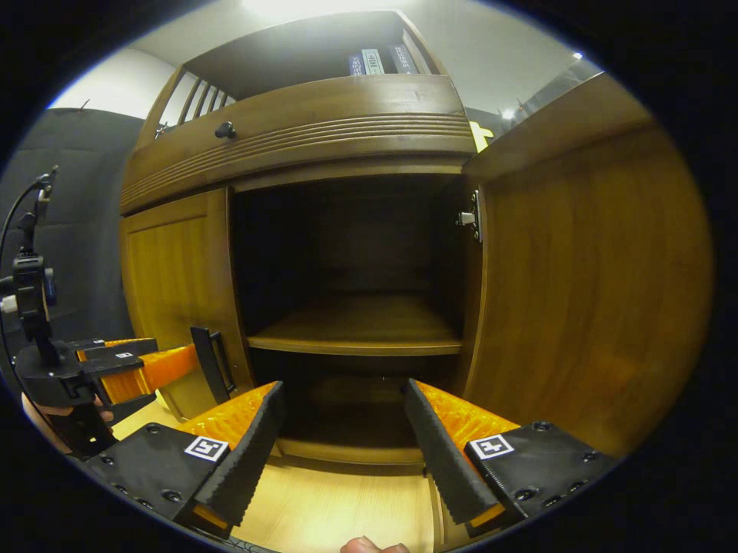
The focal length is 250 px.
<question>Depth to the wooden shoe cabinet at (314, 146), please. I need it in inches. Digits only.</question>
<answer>8.8</answer>
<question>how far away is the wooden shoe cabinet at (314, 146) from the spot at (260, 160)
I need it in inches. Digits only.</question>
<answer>2.5</answer>
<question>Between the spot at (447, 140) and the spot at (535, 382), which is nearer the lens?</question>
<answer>spot at (535, 382)</answer>
